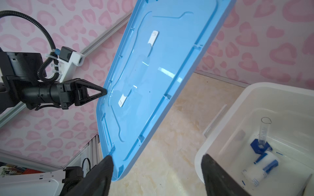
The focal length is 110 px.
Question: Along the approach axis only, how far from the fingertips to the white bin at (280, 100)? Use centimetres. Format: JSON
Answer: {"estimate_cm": 14}

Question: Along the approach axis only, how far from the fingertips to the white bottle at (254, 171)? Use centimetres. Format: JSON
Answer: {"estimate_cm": 10}

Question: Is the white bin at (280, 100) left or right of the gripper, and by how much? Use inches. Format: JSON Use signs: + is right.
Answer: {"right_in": 10}

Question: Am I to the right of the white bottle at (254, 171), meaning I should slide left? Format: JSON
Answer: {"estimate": false}

